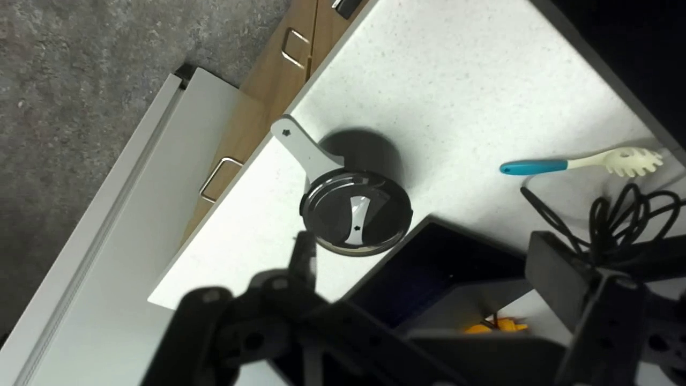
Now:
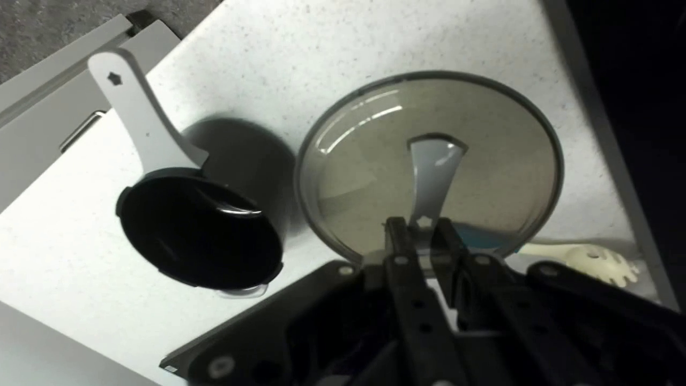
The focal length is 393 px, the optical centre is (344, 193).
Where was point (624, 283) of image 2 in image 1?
[654, 168]
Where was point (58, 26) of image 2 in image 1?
[118, 98]
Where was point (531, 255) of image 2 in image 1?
[577, 168]
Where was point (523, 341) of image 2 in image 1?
on the gripper
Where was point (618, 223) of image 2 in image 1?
[636, 126]
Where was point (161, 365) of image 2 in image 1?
hidden
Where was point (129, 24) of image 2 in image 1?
[180, 79]
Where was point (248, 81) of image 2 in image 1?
[350, 107]
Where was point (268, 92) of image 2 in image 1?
[364, 110]
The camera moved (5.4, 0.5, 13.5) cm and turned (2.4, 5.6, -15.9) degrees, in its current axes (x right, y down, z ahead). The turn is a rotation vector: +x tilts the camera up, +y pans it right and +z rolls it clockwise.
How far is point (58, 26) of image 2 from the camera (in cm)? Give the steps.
Same point in image 1: (118, 98)
Lens distortion: small
With the camera's turn undone = (118, 98) rotated by (-2.4, -5.6, 15.9) degrees = (103, 44)
Shift in x = 103 - 58 = 45 px
Pixels from centre = 103 - 344 = -241 px
Depth = (focal length * move right - pixels from centre * move ahead) / shift = (393 * 5.4 - (-241) * 13.5) / 45 = (2122.2 - (-3253.5)) / 45 = 5375.7 / 45 = 119.5 cm
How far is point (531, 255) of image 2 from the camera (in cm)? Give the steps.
Same point in image 1: (577, 168)
Lens distortion: small
With the camera's turn undone = (577, 168) rotated by (-2.4, -5.6, 15.9) degrees = (524, 242)
Shift in y = 242 - 255 = -13 px
Pixels from centre = 242 - 193 = 49 px
Depth = (focal length * move down - pixels from centre * move ahead) / shift = (393 * 0.5 - 49 * 13.5) / (-13) = (196.5 - 661.5) / (-13) = -465 / (-13) = 35.8 cm
